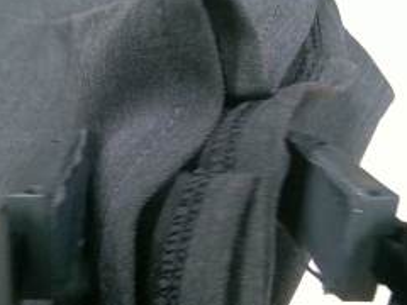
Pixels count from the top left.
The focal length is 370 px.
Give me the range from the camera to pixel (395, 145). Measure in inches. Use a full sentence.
The distance from the camera to pixel (395, 145) is 6.7 inches.

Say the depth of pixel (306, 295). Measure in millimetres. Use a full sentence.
The estimated depth of pixel (306, 295) from the camera is 136 millimetres.

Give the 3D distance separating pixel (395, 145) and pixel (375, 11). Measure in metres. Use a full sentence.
In the real scene, pixel (395, 145) and pixel (375, 11) are separated by 0.075 metres, point to point.

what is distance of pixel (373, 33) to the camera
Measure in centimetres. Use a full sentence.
The camera is separated from pixel (373, 33) by 19.3 centimetres.

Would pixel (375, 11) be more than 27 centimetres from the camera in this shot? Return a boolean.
False

